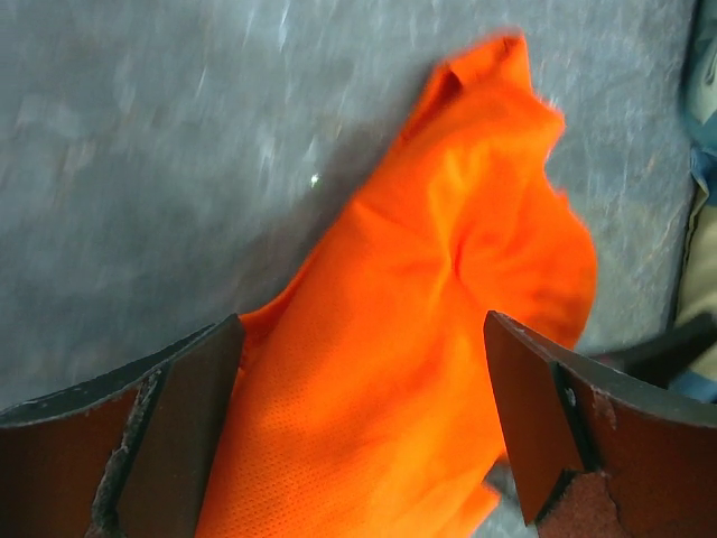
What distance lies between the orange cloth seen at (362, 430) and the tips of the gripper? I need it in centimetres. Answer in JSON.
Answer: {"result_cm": 3.5}
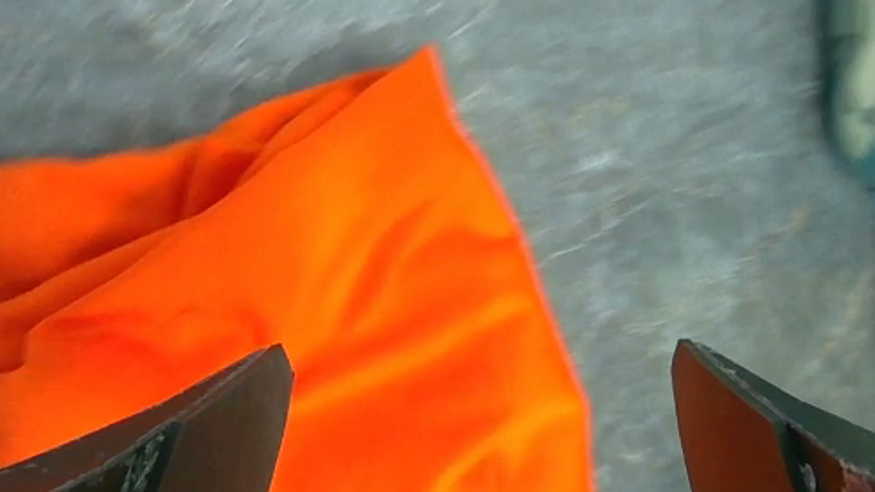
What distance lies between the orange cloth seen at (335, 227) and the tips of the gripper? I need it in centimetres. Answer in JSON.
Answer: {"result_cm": 8.6}
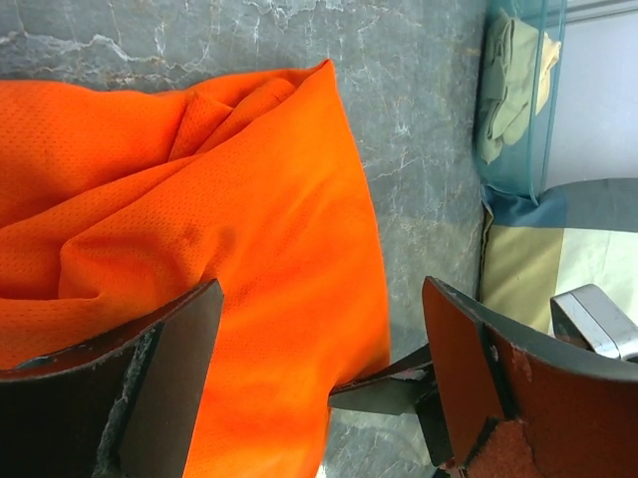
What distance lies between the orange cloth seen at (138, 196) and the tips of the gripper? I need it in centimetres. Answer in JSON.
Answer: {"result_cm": 7.1}
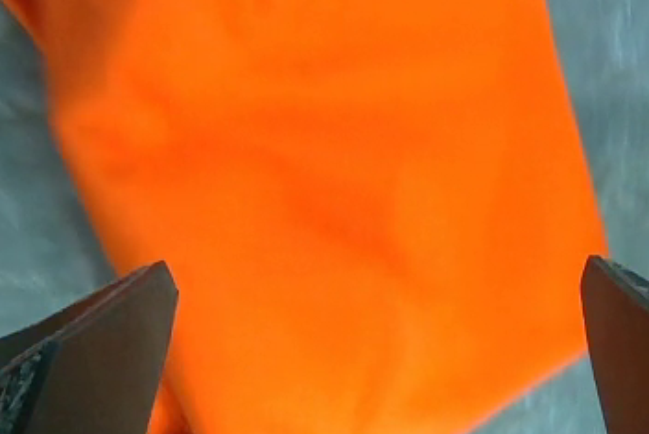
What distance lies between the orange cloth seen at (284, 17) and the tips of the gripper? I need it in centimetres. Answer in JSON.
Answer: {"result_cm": 10.1}
